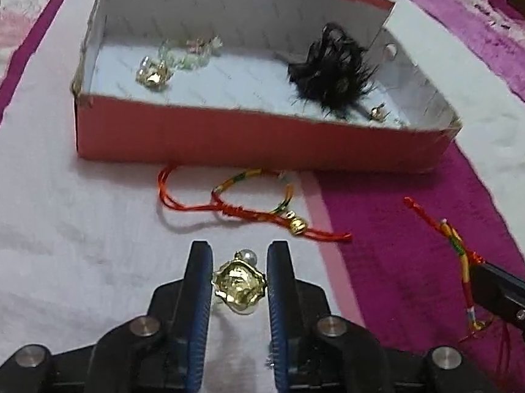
**Dragging both straight at the camera, does the black feather clip reach it after the gold pendant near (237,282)?**
Yes

**If the gold pendant tows the black feather clip behind it, which way is the pair heading in the image, left or right?**
Left

**For someone standing opposite the camera and facing it, is the black feather clip to their right or left of the gold pendant?**
Left

**Measuring distance in pixels from the image's bottom edge, which of the black feather clip or the gold pendant is closer?**
The gold pendant

**Which would be more likely to stick out past the edges of a small coaster if placed on it, the black feather clip or the gold pendant?**
The black feather clip

